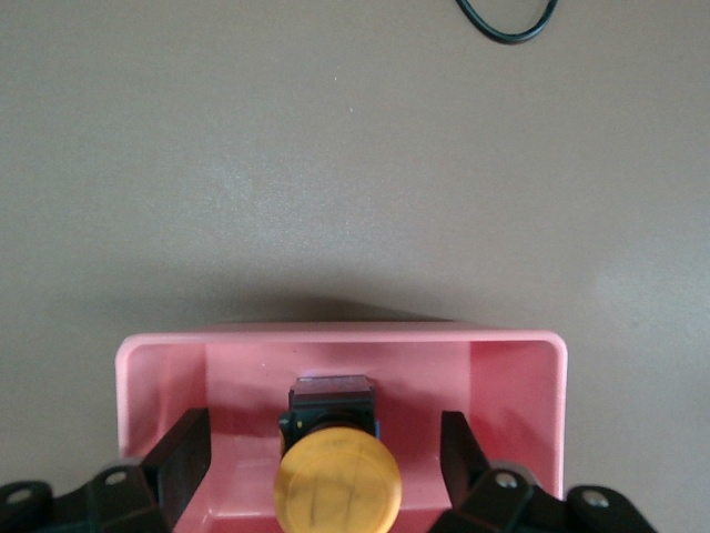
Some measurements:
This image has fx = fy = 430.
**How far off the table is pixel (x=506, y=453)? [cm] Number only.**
3.6

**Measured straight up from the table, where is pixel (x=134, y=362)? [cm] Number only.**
6.9

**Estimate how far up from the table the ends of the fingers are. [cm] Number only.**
4.4

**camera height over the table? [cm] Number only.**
20.6

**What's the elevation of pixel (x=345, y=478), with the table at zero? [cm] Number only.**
8.2

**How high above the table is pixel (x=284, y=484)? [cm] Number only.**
8.0

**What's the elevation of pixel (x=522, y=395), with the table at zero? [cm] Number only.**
4.7

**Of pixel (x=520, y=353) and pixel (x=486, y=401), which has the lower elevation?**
pixel (x=486, y=401)

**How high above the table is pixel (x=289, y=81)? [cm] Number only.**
0.0

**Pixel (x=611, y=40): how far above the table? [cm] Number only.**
0.0

